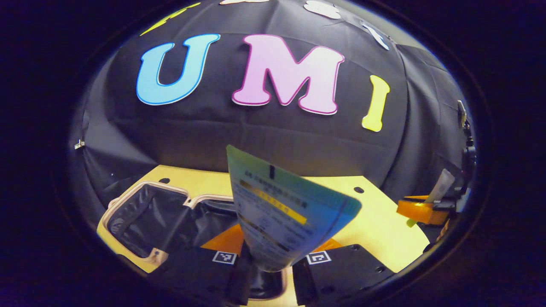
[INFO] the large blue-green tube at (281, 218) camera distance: 5.3 cm
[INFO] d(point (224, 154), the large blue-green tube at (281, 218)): 49.5 cm
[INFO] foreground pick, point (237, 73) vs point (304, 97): point (237, 73)
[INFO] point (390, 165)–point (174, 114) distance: 114.4 cm
